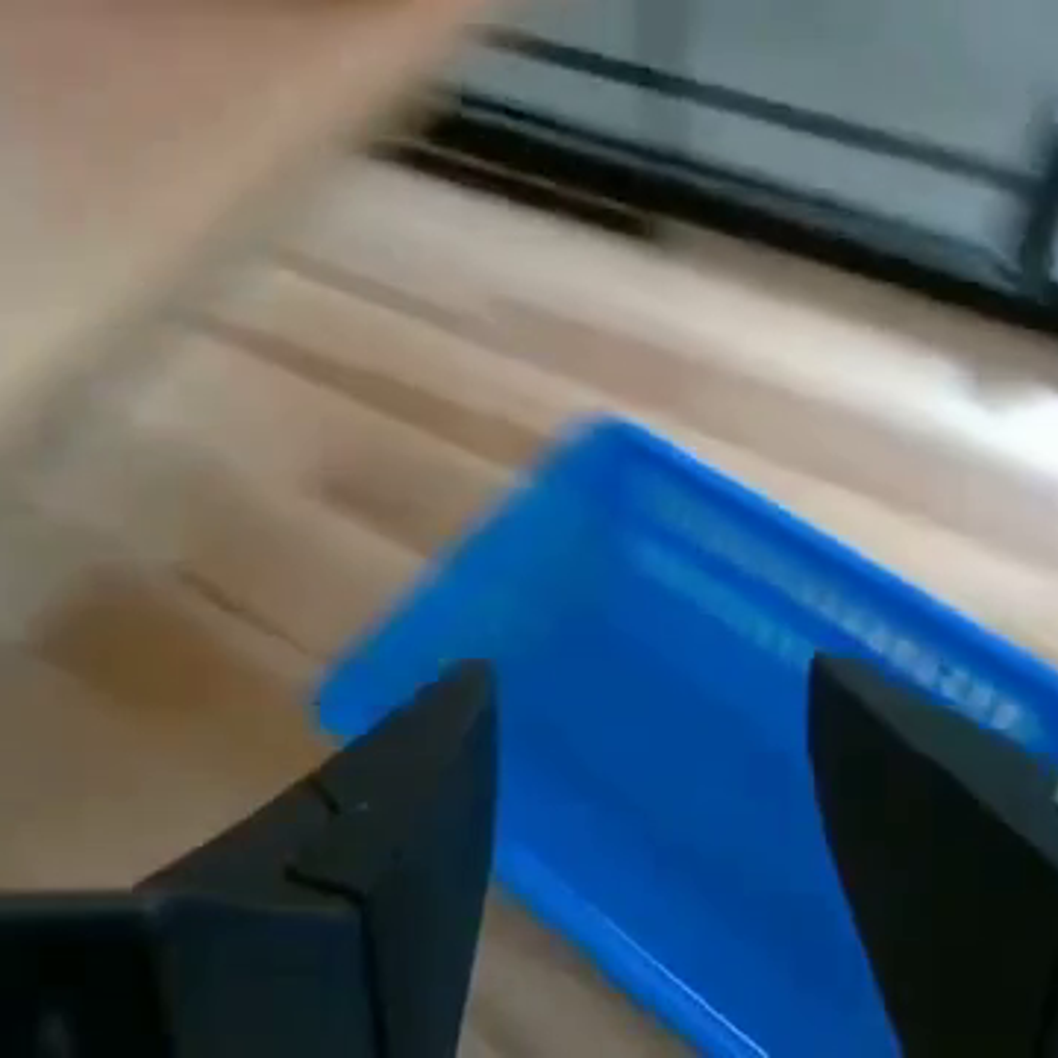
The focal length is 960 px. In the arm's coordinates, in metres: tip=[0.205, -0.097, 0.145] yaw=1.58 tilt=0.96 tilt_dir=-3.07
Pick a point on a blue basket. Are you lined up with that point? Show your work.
Blue basket: at (747, 706)
Where the gripper would land if it went straight down: (677, 960)
Error right in the image ≈ 0.024 m
Error up in the image ≈ 0.069 m
Image right, in the arm's axes = (cos(yaw), sin(yaw)) = (cos(1.58), sin(1.58)) = (-0.009, 1.000)
Image up, in the arm's axes = (-sin(yaw), cos(yaw)) = (-1.000, -0.009)
Move = error right * image right + error up * image up = 0.024 * (-0.009, 1.000) + 0.069 * (-1.000, -0.009) = (-0.069, 0.023) m
Target = tip + move = (0.205, -0.097) + (-0.069, 0.023) = (0.136, -0.074) m
Length of the move = sqrt((-0.069)^2 + 0.023^2) = 0.073 m
Lined up (within 0.02 m)? 0.073 >= 0.02, so no
